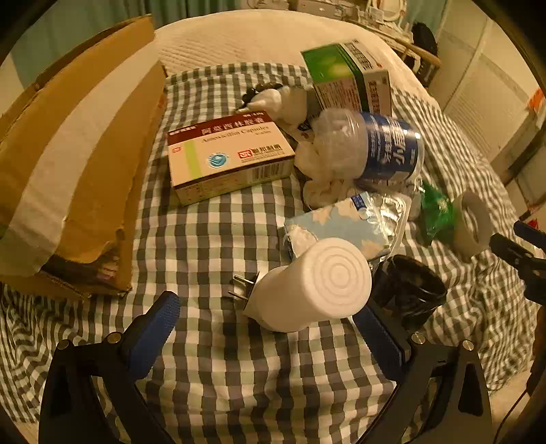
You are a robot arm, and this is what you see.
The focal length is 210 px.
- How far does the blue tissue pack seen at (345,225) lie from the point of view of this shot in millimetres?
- 150 mm
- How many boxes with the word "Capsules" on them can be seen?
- There is one box with the word "Capsules" on it.
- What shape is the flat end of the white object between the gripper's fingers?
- Round
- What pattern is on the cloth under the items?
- Black and white checks
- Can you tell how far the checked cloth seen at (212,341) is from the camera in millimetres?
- 151 mm
